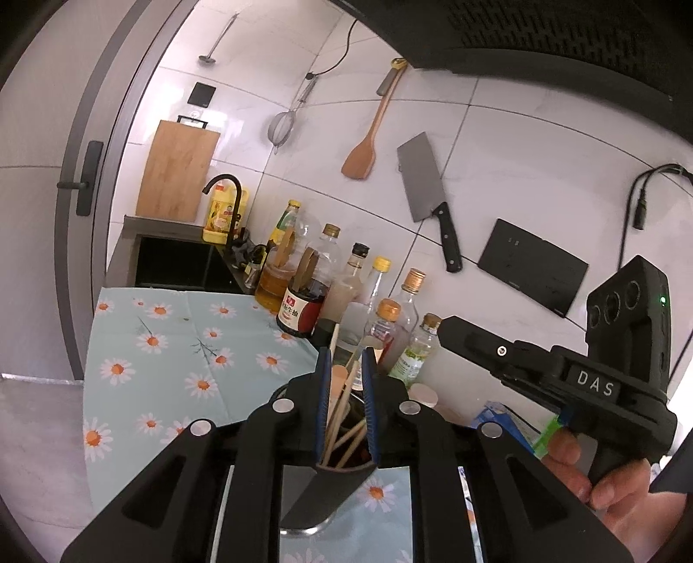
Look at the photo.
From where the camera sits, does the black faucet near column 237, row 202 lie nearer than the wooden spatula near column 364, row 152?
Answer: no
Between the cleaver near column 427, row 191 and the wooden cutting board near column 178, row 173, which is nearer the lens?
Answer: the cleaver
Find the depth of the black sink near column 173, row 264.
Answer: 33.7 inches
